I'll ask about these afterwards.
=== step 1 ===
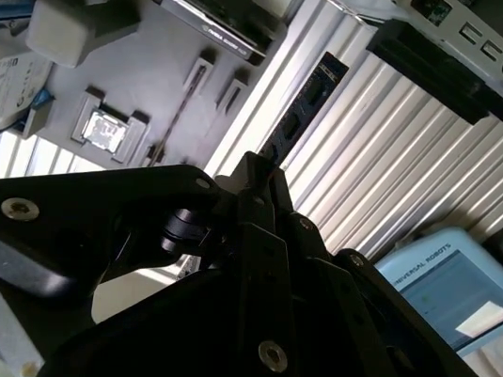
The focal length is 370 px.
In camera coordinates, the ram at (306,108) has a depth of 14.7 centimeters.
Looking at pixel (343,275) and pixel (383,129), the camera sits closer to pixel (343,275).
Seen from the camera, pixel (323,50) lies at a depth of 34.3 centimeters.
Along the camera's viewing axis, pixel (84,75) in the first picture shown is 34.2 centimeters out.
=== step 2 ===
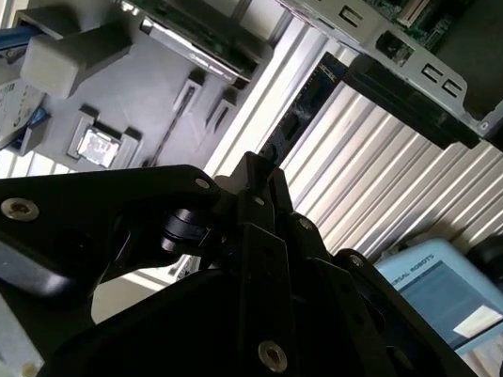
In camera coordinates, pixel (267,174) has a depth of 14.3 centimeters.
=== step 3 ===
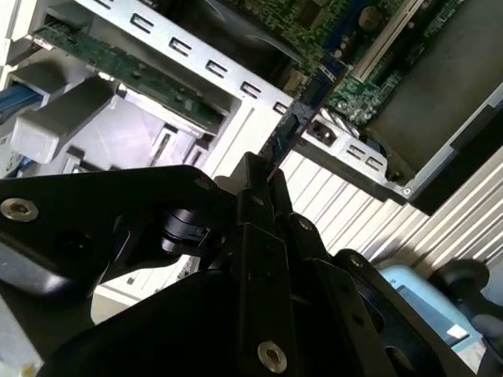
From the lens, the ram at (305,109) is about 14.8 centimeters away.
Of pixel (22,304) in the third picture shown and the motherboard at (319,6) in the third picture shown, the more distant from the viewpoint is the motherboard at (319,6) in the third picture shown.
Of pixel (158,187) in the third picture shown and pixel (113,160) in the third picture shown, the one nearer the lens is pixel (158,187) in the third picture shown.
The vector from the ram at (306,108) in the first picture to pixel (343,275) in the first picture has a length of 7.3 centimeters.
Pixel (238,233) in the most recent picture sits 9.4 centimeters from the camera.
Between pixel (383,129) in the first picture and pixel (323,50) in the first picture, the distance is 10.4 centimeters.
